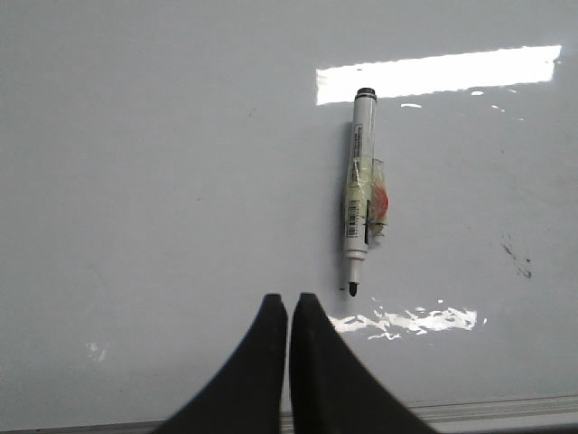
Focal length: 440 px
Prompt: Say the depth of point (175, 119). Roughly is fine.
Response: 324 mm

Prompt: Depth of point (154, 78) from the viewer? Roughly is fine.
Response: 335 mm

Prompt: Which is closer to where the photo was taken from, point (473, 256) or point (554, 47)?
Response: point (473, 256)

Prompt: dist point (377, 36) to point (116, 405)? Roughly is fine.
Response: 311 mm

